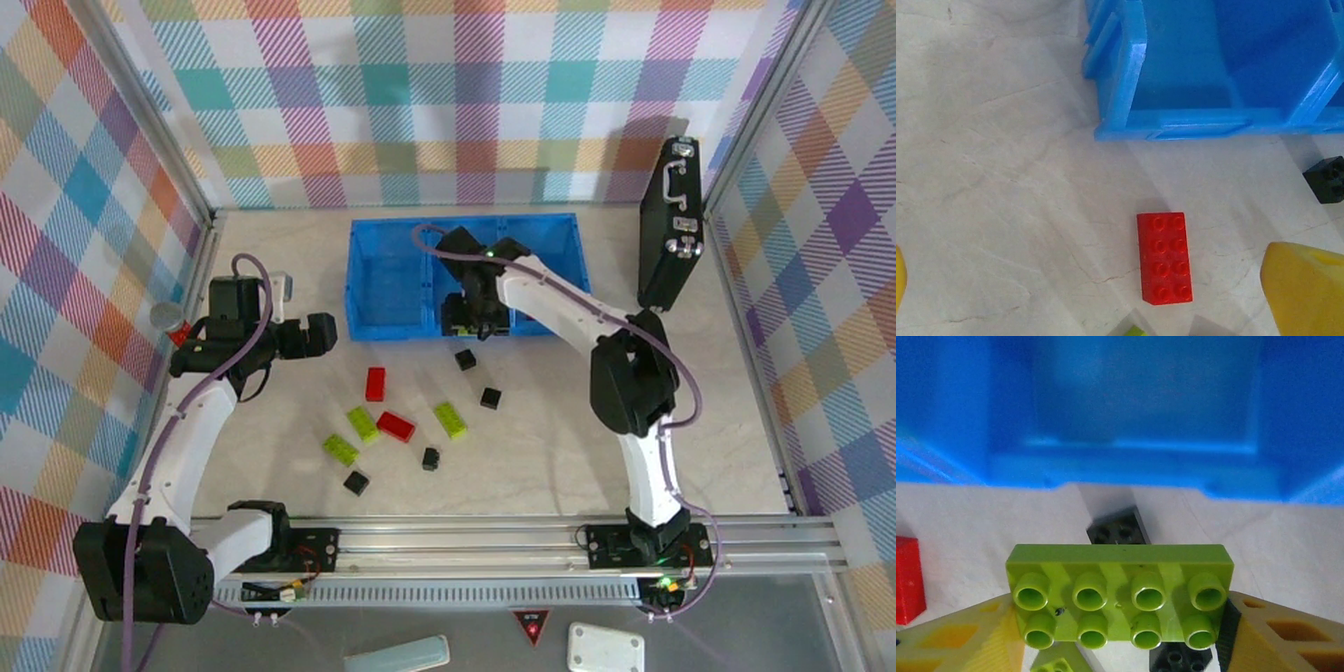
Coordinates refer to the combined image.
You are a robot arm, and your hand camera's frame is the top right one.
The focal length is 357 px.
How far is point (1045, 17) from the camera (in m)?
0.309
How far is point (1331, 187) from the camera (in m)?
0.305
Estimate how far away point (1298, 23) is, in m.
0.252
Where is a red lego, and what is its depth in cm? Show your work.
Location: (1163, 258)
Opposite edges: (1160, 213), (1167, 304)
Apparent span = √((1167 - 1160)² + (304 - 213)²) = 91 px
Actual span ≈ 6.3 cm
Distance from the camera = focal length × actual span / apparent span = 357 × 6.3 / 91 = 24.7 cm
